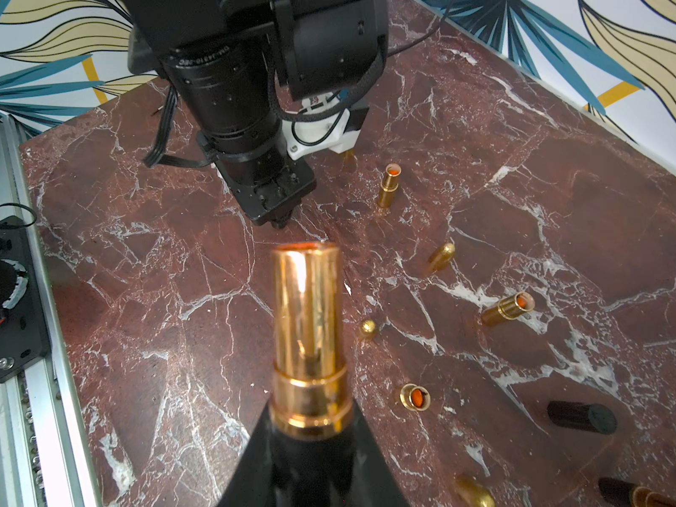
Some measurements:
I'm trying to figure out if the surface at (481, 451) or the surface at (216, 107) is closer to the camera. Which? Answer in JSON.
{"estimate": "surface at (216, 107)"}
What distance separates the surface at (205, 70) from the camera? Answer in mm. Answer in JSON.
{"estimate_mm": 141}
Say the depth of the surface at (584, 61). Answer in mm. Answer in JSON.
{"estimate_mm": 433}
